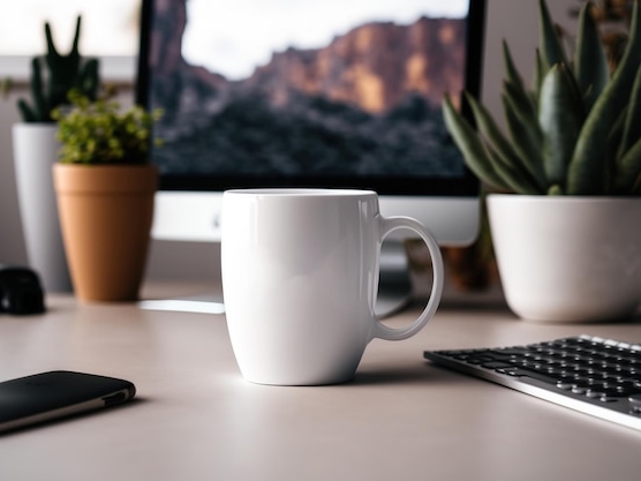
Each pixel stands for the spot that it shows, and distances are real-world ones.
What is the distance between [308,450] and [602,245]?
562 millimetres

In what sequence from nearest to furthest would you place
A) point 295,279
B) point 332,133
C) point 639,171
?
point 295,279 < point 639,171 < point 332,133

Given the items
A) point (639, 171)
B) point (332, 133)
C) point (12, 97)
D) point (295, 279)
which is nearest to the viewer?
point (295, 279)

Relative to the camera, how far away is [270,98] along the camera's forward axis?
117 centimetres

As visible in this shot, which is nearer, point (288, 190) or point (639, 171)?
point (288, 190)

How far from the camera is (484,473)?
1.50ft

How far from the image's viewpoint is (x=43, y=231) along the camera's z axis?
1.22m

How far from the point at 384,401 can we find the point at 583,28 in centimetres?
56

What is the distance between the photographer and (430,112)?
3.72 feet

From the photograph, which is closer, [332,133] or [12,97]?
[332,133]

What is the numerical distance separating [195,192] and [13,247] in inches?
22.0

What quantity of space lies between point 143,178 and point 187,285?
0.26 metres

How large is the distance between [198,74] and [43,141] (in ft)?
0.72

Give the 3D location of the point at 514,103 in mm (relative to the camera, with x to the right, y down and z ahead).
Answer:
(202, -143, 974)

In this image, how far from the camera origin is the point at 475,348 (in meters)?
0.77

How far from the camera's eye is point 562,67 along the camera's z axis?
937mm

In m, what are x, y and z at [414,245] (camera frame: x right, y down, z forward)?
(0.15, 0.01, 1.51)

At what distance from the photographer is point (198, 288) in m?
1.28

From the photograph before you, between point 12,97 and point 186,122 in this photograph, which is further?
point 12,97

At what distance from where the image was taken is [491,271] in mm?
1492

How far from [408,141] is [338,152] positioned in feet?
0.29

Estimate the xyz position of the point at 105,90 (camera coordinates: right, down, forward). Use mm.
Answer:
(-351, -244, 1515)

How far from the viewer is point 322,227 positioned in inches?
24.6
